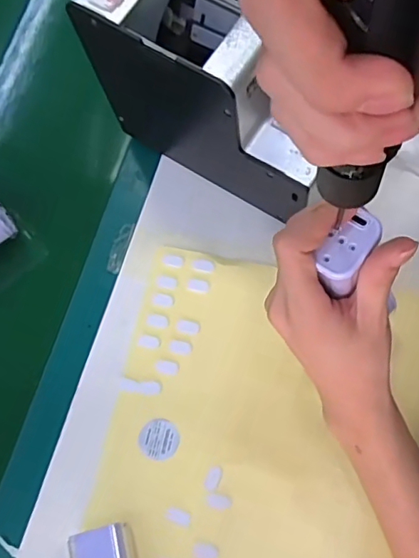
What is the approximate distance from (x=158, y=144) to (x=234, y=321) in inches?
6.52

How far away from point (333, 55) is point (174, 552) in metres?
0.34

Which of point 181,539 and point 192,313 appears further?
point 192,313

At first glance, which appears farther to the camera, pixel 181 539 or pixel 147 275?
pixel 147 275

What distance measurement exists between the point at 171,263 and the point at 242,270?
58 millimetres

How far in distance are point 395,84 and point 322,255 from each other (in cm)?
13.1

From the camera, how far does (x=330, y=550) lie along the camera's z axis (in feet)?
1.15

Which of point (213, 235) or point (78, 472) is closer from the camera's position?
point (78, 472)

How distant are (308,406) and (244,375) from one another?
0.180 feet

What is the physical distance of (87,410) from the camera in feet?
1.32

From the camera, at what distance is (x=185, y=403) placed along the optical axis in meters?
0.40

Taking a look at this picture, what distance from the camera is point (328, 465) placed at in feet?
1.23

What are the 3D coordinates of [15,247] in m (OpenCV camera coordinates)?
(-0.172, -0.025, 0.490)

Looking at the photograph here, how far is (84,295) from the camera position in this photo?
449 millimetres

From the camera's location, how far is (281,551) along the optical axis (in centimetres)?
35.6

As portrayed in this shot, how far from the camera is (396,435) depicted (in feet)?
1.00

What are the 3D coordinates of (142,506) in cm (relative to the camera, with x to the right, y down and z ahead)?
(-4.7, 16.5, 37.0)

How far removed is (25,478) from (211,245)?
0.755 ft

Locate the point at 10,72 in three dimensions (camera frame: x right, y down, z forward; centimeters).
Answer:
(-18.6, -19.2, 53.4)

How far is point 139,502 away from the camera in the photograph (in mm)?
371

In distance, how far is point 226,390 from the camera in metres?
0.40

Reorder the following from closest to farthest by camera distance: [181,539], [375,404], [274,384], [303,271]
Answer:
[303,271]
[375,404]
[181,539]
[274,384]

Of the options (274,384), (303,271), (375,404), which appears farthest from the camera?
(274,384)
